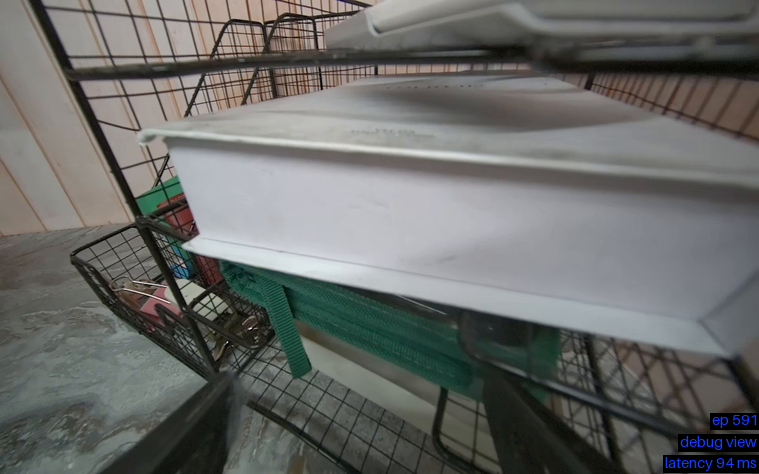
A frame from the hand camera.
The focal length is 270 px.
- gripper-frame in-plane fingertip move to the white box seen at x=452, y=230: 2.5 centimeters right, 5.4 centimeters up.
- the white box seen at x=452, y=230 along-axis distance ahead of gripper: 0.6 centimeters.
